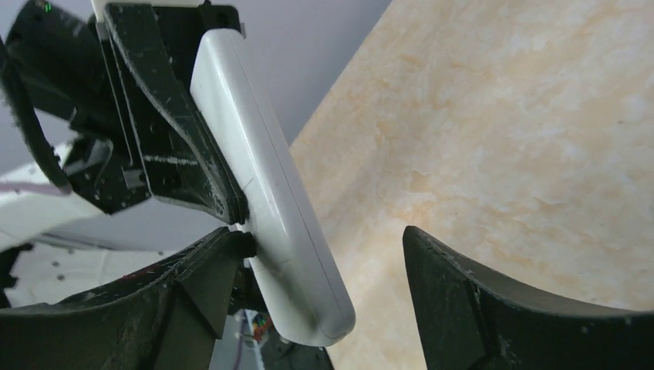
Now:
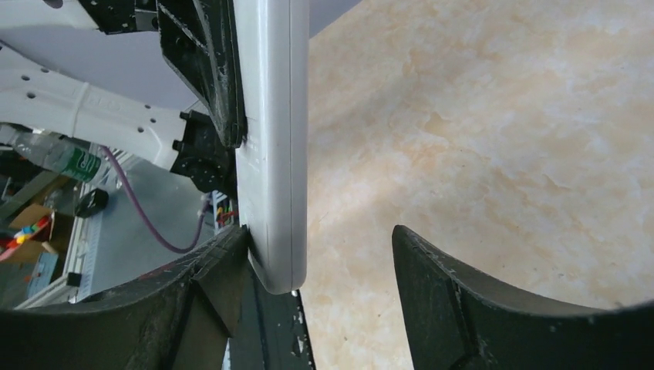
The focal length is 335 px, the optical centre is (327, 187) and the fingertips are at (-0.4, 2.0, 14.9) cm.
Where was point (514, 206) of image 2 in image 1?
[517, 238]
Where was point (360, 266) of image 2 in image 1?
[394, 348]
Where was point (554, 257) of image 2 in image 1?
[579, 282]
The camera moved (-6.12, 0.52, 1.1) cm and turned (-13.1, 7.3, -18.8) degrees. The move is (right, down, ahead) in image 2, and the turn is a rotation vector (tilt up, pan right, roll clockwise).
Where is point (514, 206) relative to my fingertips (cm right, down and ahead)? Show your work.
Match in image 1: (517, 238)
Lens distortion: small
Corrected for the turn = (517, 238) rotated by (13.1, -7.3, 18.8) degrees = (449, 209)
Disparity in x = 449 − 514 = -65 px
Pixels from centre = 449 − 327 = 122 px
Depth = (focal length × move right − pixels from centre × move ahead) ÷ disparity = (335 × (-6.12) − 122 × 1.1) ÷ (-65) = (-2050.2 − 134.2) ÷ (-65) = -2184.4 ÷ (-65) = 33.6 cm
Right of the camera ≈ 19.0 cm
Down from the camera ≈ 1.9 cm
From the fingertips = (right, down, depth) − fingertips = (19.0, 1.9, 33.6) − (-0.4, 2.0, 14.9) = (19.4, -0.1, 18.7) cm
Between the fingers? no
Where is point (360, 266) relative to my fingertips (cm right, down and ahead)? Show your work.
Match in image 1: (394, 348)
Lens distortion: small
Corrected for the turn = (394, 348) rotated by (13.1, -7.3, 18.8) degrees = (309, 267)
Disparity in x = 309 − 360 = -51 px
Pixels from centre = 309 − 327 = -18 px
Depth = (focal length × move right − pixels from centre × move ahead) ÷ disparity = (335 × (-6.12) − (-18) × 1.1) ÷ (-51) = (-2050.2 − (-19.8)) ÷ (-51) = -2030.4 ÷ (-51) = 39.8 cm
Right of the camera = (x − centre x) × depth ÷ focal length = (360 − 327) × 39.8 ÷ 335 = 3.9 cm
Down from the camera = (y − centre y) × depth ÷ focal length = (266 − 187) × 39.8 ÷ 335 = 9.4 cm
From the fingertips = (right, down, depth) − fingertips = (3.9, 9.4, 39.8) − (-0.4, 2.0, 14.9) = (4.3, 7.4, 24.9) cm
Between the fingers? no
